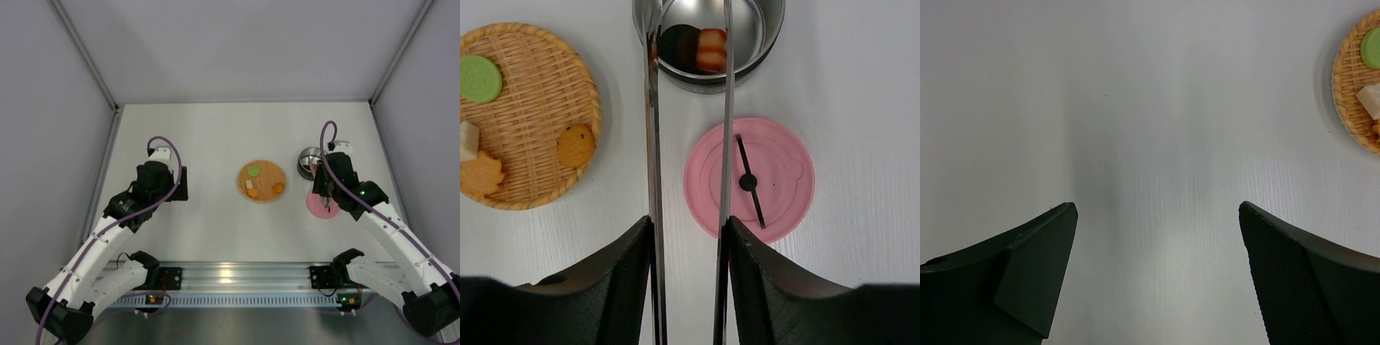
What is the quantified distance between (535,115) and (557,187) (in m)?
0.076

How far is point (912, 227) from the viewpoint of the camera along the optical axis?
0.940 feet

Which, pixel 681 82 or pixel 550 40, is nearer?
pixel 681 82

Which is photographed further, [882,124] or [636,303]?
[882,124]

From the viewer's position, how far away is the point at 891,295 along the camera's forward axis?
3.2cm

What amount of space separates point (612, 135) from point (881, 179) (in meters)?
0.269

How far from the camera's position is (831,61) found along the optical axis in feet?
0.941

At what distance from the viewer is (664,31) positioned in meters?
0.282

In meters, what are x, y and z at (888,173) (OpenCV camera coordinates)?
(0.194, 0.001, 0.287)

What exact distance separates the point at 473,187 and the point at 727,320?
280mm

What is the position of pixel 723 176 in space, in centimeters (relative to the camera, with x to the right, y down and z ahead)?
(3.1, 0.4, 28.2)

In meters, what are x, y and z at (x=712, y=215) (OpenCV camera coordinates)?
(0.022, 0.040, 0.282)

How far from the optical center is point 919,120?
0.928 feet

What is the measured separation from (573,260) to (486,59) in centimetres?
21.3

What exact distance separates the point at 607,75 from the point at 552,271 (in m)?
0.210

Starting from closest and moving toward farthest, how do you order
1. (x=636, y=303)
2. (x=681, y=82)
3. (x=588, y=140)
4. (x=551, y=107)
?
(x=636, y=303) → (x=681, y=82) → (x=588, y=140) → (x=551, y=107)

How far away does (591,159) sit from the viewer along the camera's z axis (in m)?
0.287

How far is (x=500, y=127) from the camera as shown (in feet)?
0.995

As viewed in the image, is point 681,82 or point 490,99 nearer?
point 681,82

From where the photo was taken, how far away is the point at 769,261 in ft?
0.293

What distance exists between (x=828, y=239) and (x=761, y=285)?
0.839ft

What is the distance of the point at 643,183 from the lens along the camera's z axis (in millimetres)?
304

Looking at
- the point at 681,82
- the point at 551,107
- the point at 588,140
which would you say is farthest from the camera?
the point at 551,107
